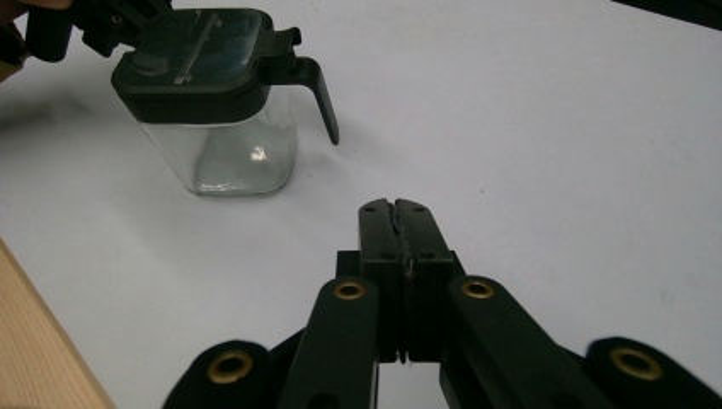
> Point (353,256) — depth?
~9.3 cm.
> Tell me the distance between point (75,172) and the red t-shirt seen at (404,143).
No red t-shirt visible.
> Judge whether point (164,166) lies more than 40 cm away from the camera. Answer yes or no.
No.
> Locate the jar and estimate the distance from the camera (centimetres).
(227,144), 21.0 cm
